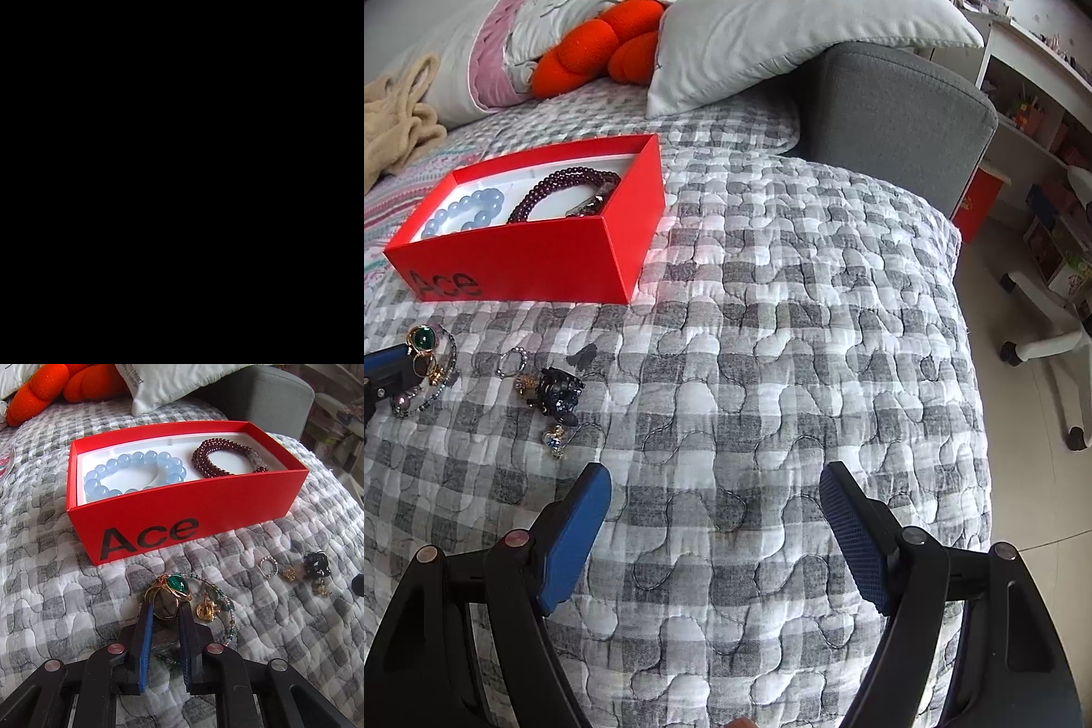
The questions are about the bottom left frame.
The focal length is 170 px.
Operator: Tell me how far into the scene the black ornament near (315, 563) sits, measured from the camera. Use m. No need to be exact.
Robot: 0.14 meters
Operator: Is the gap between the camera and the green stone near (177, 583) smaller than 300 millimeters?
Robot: Yes
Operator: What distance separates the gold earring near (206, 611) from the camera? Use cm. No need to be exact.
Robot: 13 centimeters
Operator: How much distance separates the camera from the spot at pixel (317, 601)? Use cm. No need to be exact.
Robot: 14 centimeters
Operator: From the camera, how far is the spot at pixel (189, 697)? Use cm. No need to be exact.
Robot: 9 centimeters
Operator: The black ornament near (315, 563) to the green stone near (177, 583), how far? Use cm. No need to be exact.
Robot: 11 centimeters
